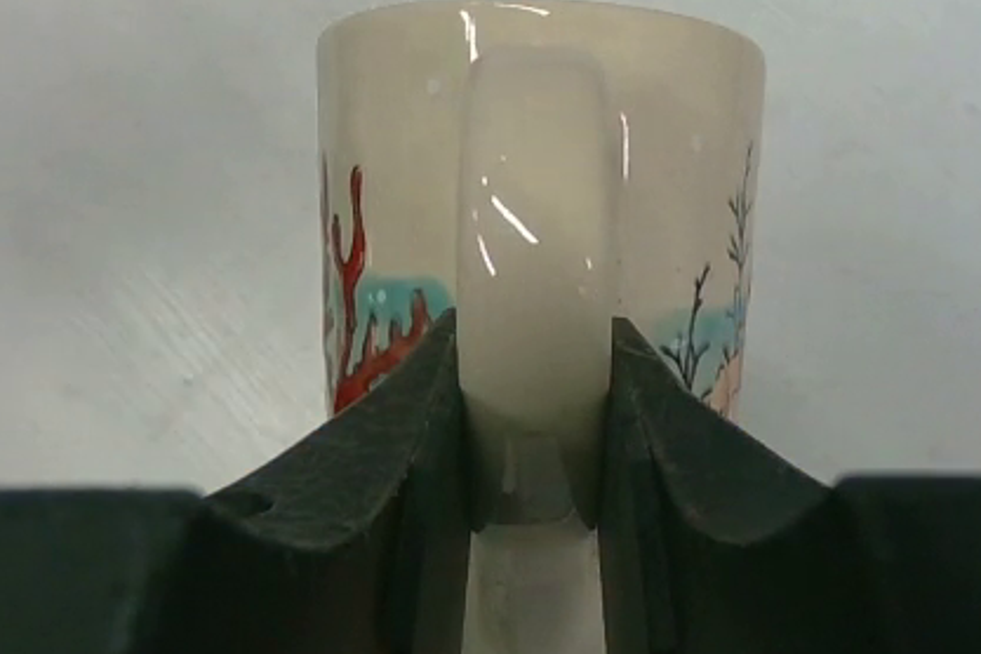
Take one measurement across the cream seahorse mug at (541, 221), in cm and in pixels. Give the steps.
True size ~ 7.7 cm
Opposite edges: (541, 1), (541, 518)
Apparent size = 518 - 1 = 517 px
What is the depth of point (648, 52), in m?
0.150
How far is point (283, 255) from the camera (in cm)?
39.9
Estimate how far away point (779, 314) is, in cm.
38.6
